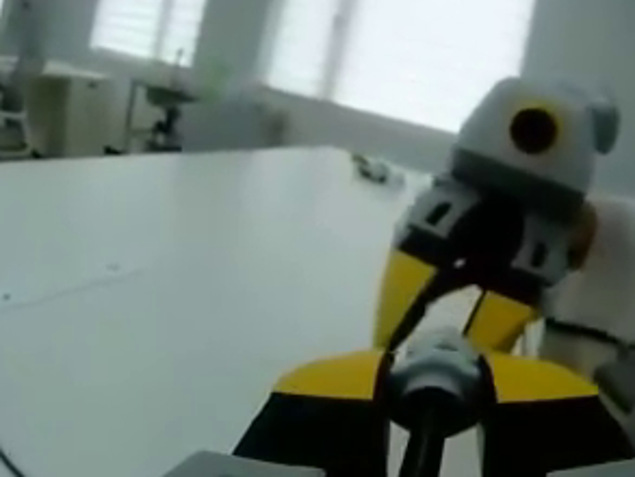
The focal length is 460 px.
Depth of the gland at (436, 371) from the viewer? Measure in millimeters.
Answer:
96 millimeters
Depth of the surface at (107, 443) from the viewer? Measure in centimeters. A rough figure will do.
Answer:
36 centimeters
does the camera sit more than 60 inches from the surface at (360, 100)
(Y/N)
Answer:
Y
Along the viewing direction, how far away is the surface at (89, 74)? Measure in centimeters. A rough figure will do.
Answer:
299 centimeters
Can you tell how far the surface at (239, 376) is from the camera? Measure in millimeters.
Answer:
509 millimeters
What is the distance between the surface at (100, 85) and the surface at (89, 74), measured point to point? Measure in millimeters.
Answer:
123 millimeters
